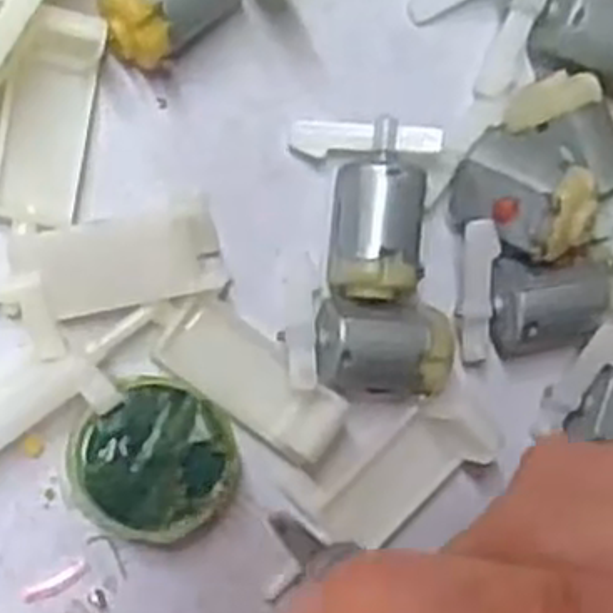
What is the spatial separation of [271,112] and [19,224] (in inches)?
2.30

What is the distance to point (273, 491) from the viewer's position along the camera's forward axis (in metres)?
0.249

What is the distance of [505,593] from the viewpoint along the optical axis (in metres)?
0.163

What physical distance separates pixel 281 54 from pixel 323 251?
4.2cm

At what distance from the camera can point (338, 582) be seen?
0.176 m

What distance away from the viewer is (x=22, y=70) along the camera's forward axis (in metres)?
0.234

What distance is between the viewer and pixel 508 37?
26.0 cm

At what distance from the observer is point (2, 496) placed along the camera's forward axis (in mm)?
237

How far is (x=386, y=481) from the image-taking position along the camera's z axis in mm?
253

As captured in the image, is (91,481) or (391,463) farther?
(391,463)

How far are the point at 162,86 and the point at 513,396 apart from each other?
0.335ft

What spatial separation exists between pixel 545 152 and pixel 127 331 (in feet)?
0.305

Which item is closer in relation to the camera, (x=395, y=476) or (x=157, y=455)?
(x=157, y=455)

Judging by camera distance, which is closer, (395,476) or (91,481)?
(91,481)

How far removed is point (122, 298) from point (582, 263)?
0.318 ft

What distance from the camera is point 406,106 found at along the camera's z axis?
0.857 feet

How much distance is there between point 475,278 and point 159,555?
8.9 centimetres

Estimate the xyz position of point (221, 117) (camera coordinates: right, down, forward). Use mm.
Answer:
(-18, -40, 251)

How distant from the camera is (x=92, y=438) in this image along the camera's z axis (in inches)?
8.98

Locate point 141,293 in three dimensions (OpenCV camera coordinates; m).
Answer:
(-0.034, -0.003, 0.236)

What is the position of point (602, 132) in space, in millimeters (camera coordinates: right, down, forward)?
(59, -35, 251)
